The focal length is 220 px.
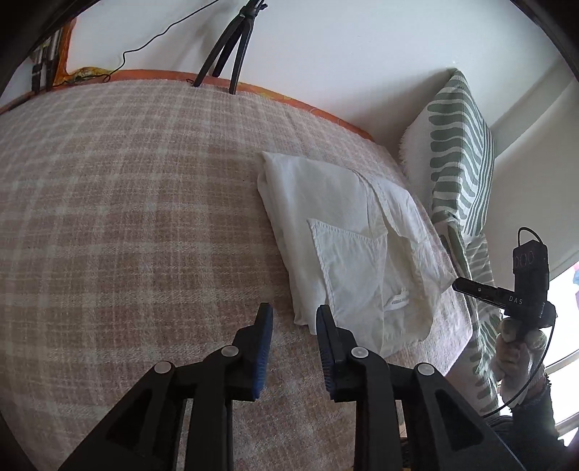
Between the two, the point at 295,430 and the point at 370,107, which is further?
the point at 370,107

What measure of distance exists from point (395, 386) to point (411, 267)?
22.0cm

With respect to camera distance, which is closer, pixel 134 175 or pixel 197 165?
pixel 134 175

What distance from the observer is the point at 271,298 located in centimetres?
18.2

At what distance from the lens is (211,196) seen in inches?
7.90

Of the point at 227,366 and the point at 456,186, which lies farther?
the point at 456,186

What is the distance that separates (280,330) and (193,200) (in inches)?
5.48

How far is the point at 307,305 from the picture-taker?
0.545 ft

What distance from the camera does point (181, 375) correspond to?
2.58 inches

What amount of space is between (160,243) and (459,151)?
0.701 meters

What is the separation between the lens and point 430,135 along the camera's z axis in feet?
1.633

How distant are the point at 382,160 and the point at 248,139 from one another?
393 millimetres

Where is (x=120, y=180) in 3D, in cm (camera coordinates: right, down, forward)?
(-16.4, -6.8, 15.8)

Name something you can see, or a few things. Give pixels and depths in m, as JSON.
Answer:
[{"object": "green-patterned pillow", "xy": [460, 152], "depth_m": 0.448}, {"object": "white shirt", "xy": [347, 238], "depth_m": 0.203}, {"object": "plaid blanket", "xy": [126, 217], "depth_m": 0.149}]

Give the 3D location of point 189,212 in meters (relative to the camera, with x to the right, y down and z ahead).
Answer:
(-0.092, -0.035, 0.181)

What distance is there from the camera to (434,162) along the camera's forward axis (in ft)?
1.714

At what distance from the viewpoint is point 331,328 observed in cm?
9.6

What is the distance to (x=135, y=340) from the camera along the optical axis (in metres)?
0.116
